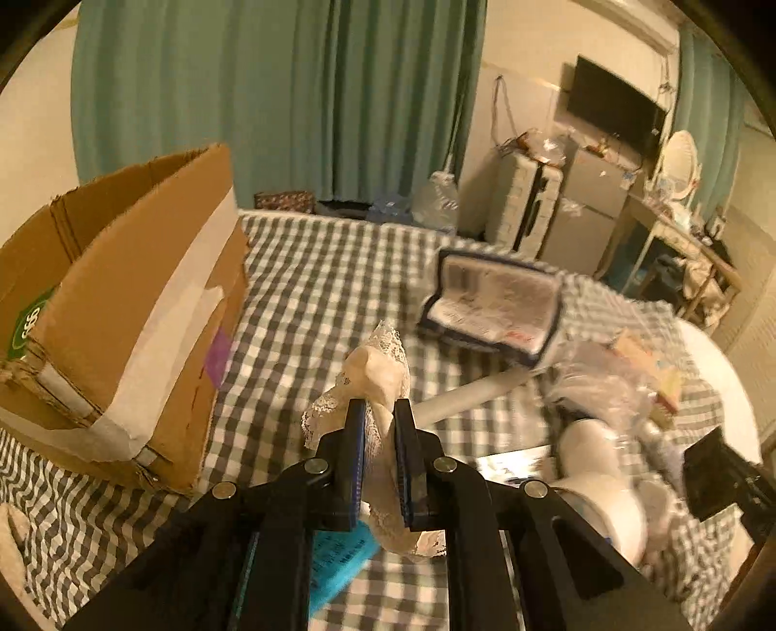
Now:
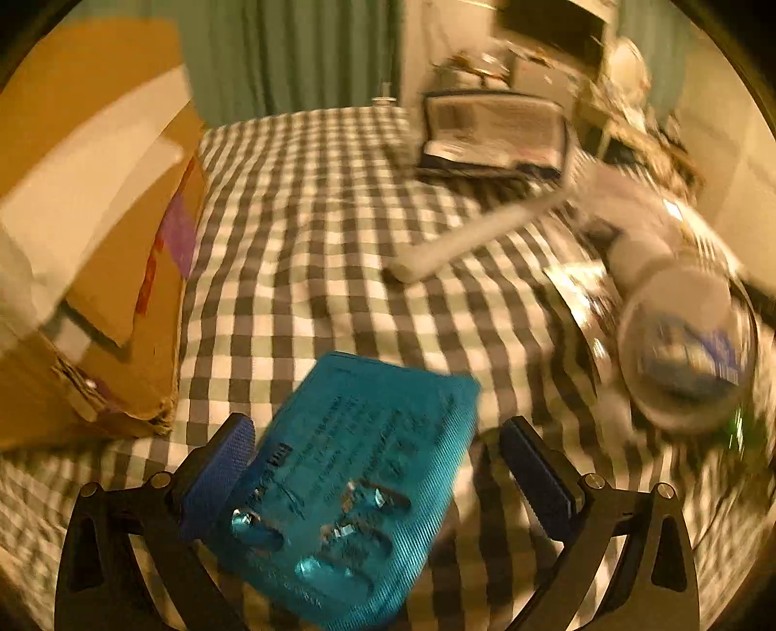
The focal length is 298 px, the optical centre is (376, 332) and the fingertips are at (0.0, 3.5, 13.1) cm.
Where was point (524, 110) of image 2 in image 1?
[526, 286]
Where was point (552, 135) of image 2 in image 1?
[545, 314]
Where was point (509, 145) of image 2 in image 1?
[503, 318]
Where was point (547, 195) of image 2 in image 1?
[524, 371]
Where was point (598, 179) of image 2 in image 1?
[579, 354]
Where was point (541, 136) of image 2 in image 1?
[534, 314]
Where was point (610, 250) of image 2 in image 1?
[564, 434]
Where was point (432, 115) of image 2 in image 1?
[444, 273]
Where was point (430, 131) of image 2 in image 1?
[440, 286]
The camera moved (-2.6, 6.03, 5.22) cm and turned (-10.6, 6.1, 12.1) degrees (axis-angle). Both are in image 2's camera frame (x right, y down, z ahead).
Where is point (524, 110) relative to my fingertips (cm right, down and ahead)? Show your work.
Same point in image 1: (526, 286)
Lens distortion: too large to triangulate
Estimated depth ≈ 13.9 cm
Right of the camera ≈ 9.9 cm
Down from the camera ≈ -14.8 cm
Offset = (right, down, depth) - fingertips = (9.9, -14.8, 13.9) - (0.0, 3.5, 13.1) = (9.9, -18.3, 0.8) cm
Would the fingertips close on that exact spot? no
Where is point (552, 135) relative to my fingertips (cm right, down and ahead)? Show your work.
Same point in image 1: (545, 314)
Lens distortion: too large to triangulate
Estimated depth ≈ 13.7 cm
Right of the camera ≈ 11.5 cm
Down from the camera ≈ -12.8 cm
Offset = (right, down, depth) - fingertips = (11.5, -12.8, 13.7) - (0.0, 3.5, 13.1) = (11.5, -16.3, 0.6) cm
Would the fingertips close on that exact spot? no
